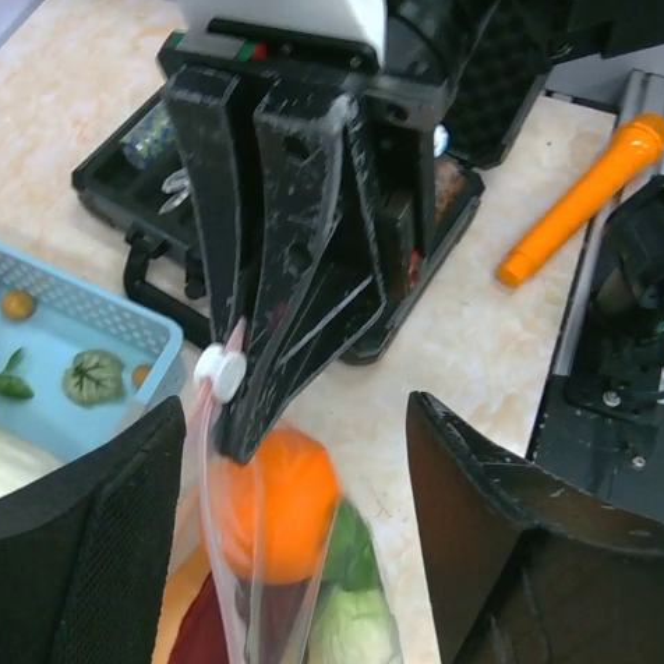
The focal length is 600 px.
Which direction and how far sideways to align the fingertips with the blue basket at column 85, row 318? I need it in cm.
left: 18.9 centimetres
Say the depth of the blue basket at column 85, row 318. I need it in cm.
53.3 centimetres
